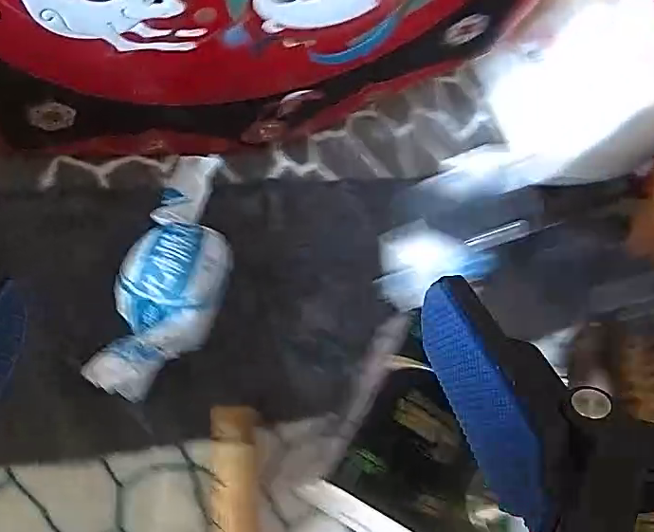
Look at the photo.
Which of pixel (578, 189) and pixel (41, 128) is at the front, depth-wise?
Pixel (41, 128).
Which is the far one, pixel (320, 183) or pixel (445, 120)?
Pixel (445, 120).
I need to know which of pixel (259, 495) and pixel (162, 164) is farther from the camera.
Pixel (162, 164).
